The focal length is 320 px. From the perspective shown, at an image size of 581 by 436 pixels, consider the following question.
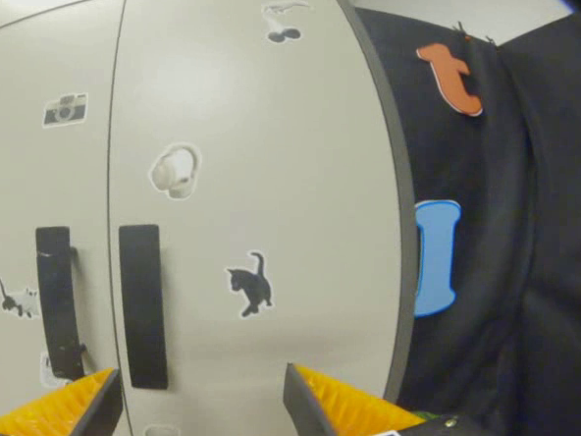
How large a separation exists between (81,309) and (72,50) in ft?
1.023

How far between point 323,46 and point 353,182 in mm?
167

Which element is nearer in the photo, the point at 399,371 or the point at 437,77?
the point at 399,371

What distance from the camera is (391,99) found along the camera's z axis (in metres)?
0.290

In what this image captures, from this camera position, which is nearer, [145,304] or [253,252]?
[145,304]

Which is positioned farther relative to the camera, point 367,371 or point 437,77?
point 437,77

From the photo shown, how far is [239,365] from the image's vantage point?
0.246 meters

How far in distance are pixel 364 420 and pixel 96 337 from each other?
0.239 meters

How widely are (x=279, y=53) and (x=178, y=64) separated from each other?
0.327 feet

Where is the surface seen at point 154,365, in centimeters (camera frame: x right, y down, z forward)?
(-9.8, 13.0, 19.9)

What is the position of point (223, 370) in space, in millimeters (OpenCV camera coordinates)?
(-52, 153, 243)

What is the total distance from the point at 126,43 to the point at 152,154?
154 millimetres

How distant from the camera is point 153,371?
19.8 centimetres

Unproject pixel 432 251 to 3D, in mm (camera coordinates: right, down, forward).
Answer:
(395, 93, 794)

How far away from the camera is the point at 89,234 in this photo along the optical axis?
0.225m

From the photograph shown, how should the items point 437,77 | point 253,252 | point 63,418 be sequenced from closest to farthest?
point 63,418
point 253,252
point 437,77

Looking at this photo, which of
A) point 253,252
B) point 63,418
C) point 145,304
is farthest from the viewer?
point 253,252

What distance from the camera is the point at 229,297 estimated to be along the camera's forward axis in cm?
24.7

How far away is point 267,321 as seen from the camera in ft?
0.828

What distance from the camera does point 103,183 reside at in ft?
0.760

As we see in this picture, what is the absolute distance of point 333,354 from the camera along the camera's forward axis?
0.263m

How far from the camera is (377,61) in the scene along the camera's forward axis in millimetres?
294

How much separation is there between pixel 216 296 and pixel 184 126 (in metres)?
0.168
